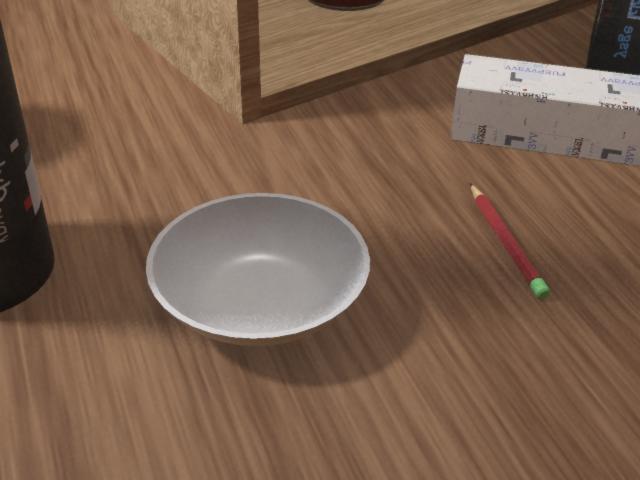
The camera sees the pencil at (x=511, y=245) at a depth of 47.1cm.
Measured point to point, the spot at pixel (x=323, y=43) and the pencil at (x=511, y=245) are 24.0cm apart.
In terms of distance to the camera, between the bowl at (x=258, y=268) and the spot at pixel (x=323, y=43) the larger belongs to the spot at pixel (x=323, y=43).
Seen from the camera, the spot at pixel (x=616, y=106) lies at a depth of 52.3cm.
